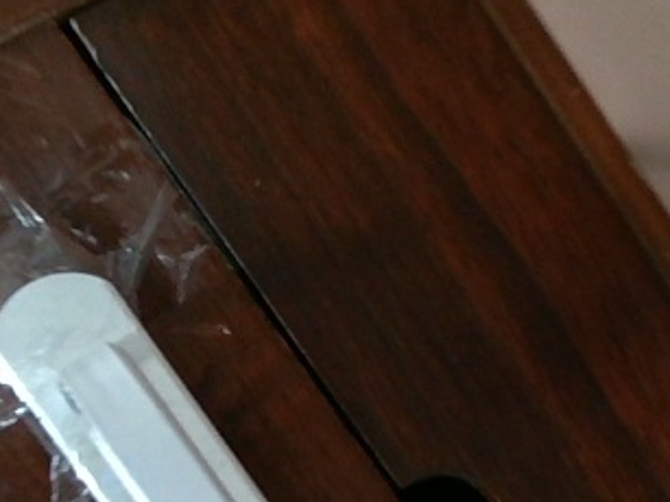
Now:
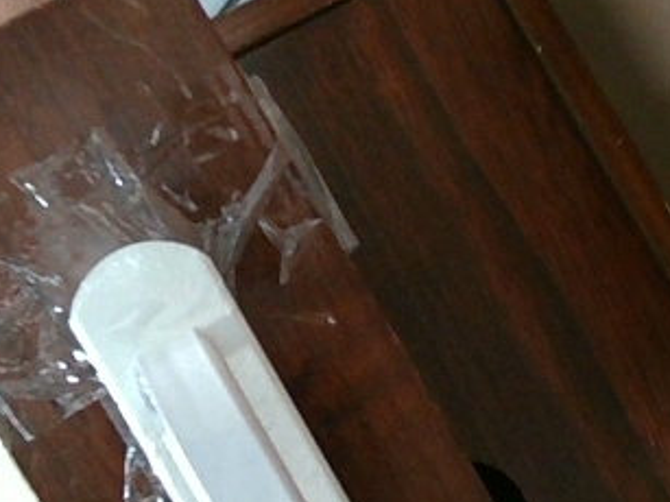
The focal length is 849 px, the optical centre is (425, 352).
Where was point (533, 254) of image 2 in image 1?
[492, 224]
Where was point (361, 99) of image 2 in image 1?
[274, 44]
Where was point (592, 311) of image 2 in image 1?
[563, 287]
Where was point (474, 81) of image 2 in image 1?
[407, 24]
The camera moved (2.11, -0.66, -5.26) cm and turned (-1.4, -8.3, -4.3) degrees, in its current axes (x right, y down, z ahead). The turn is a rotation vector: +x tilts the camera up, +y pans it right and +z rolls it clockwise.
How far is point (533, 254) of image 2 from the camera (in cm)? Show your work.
Same point in image 1: (492, 224)
Lens distortion: small
With the camera's turn undone = (492, 224) rotated by (1.4, 8.3, 4.3) degrees = (629, 210)
Shift in x = 629 - 533 = 96 px
Pixels from centre = 629 - 425 = 204 px
Depth = (focal length · move right - pixels from centre · move ahead) / shift = (849 · 2.11 - 204 · (-5.26)) / 96 = (1791.39 - (-1073.04)) / 96 = 2864.43 / 96 = 29.8 cm
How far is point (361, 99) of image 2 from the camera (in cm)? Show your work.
Same point in image 1: (274, 44)
Lens distortion: small
With the camera's turn undone = (274, 44) rotated by (1.4, 8.3, 4.3) degrees = (422, 19)
Shift in y = 19 - 99 = -80 px
Pixels from centre = 19 - 352 = -333 px
Depth = (focal length · move down - pixels from centre · move ahead) / shift = (849 · (-0.66) - (-333) · (-5.26)) / (-80) = (-560.34 - 1751.58) / (-80) = -2311.92 / (-80) = 28.9 cm
